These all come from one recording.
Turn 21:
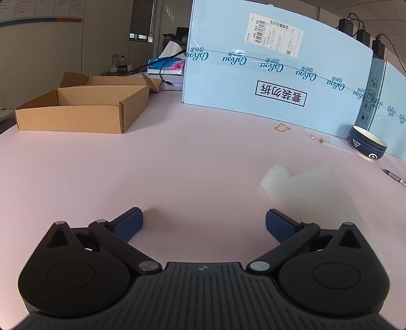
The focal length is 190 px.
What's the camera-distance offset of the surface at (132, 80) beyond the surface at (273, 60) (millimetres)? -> 138
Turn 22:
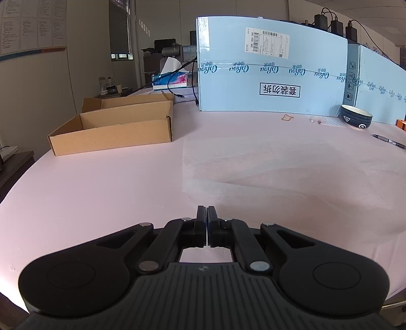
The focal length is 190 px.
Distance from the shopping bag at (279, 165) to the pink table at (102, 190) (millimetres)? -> 259
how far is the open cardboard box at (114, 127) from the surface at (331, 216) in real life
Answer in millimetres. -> 365
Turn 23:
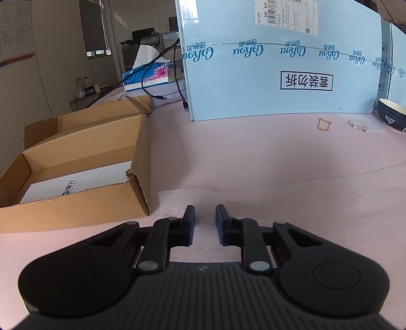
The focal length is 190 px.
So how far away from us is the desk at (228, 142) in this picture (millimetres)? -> 272
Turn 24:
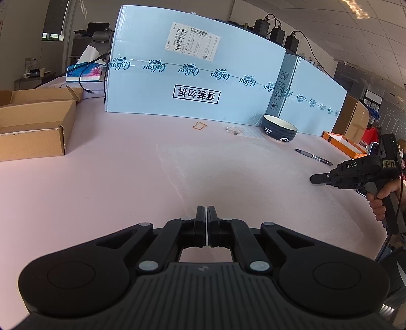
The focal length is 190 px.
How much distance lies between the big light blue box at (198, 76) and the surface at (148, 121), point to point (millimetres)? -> 175
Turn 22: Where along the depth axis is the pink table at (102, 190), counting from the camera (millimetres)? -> 231
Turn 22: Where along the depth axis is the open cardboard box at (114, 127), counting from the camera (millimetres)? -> 319
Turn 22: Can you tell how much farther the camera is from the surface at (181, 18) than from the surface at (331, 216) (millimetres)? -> 2968
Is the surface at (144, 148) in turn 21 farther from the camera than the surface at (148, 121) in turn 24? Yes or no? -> no
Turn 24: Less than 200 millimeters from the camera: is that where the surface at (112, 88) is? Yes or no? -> no
